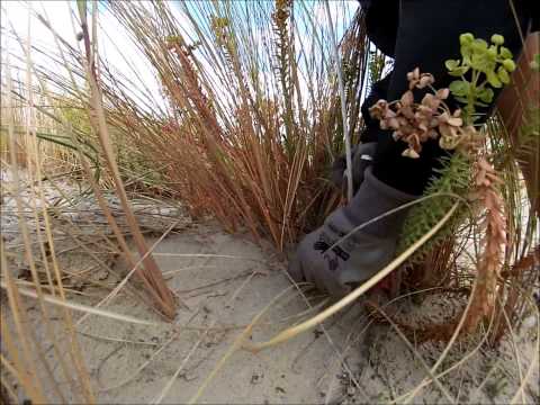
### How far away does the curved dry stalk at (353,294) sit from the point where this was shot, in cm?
59 cm.

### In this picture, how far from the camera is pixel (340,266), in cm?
86 cm.

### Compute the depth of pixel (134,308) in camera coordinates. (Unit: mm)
869 mm.

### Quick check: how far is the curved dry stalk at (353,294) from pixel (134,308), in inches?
15 in.

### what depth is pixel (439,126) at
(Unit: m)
0.66 m.

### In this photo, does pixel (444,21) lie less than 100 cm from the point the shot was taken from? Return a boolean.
True

